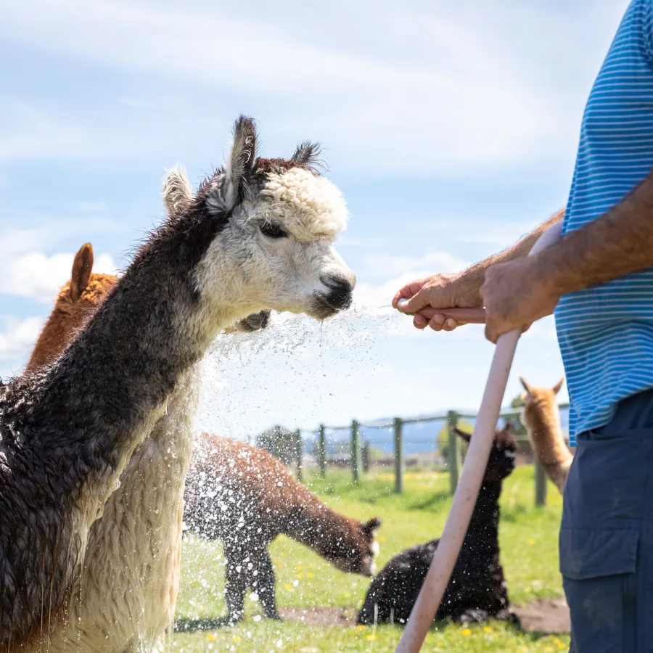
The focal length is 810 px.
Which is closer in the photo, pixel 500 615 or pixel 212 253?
pixel 212 253

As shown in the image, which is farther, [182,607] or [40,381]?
[182,607]

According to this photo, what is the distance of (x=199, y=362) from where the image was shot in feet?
10.1

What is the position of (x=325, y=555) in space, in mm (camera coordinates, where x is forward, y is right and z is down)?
(6977, -9, 1971)

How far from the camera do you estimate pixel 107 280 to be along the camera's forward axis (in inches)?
205

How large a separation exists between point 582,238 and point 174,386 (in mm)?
1653

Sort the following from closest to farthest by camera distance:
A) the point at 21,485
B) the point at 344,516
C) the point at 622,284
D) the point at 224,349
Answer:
the point at 622,284 → the point at 21,485 → the point at 224,349 → the point at 344,516

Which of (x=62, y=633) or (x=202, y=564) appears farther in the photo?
(x=202, y=564)

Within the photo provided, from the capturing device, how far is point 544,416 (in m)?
7.02

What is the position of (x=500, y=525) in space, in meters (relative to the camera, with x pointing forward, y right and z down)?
(11.60, 2.49, 2.85)

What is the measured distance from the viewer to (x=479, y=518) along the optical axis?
6535 millimetres

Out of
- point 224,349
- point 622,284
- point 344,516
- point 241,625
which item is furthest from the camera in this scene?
point 344,516

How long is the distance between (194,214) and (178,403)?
2.44 ft

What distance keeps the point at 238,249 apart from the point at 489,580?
438cm

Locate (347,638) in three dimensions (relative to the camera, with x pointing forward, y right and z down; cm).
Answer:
(560, 14, 215)

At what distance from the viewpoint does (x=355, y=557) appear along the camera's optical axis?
6.96 m

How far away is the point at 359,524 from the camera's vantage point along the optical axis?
7129 mm

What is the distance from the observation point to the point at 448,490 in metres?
13.4

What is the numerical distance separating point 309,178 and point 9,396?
51.7 inches

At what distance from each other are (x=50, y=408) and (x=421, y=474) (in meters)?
13.0

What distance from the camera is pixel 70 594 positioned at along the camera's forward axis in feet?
9.05

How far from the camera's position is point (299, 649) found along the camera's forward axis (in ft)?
17.1

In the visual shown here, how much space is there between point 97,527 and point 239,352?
3.04ft
